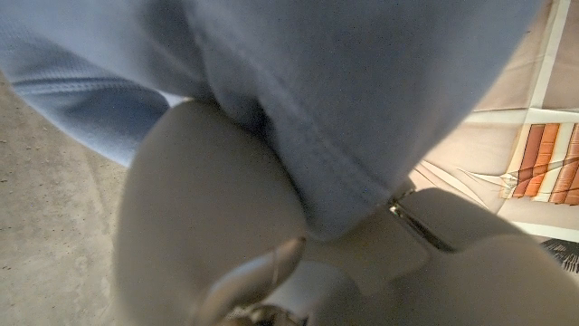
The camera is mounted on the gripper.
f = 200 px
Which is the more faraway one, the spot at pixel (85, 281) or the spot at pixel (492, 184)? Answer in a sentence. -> The spot at pixel (85, 281) is the more distant one.
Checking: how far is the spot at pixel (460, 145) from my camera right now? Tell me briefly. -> 12.7 inches from the camera.
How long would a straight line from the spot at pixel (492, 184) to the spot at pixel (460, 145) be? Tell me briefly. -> Approximately 2.8 inches.
